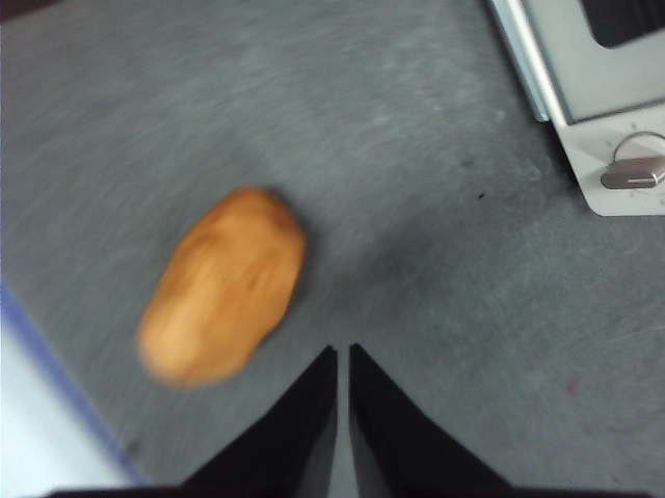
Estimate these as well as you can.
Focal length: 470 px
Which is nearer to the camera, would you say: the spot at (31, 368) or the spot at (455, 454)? Pretty sure it's the spot at (455, 454).
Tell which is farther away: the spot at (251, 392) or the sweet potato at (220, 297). The spot at (251, 392) is the farther one.
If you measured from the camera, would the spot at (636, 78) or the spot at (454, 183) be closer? The spot at (636, 78) sits closer.
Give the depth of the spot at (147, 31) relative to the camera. It's about 234 mm away.
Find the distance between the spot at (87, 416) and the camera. That's 231 mm.
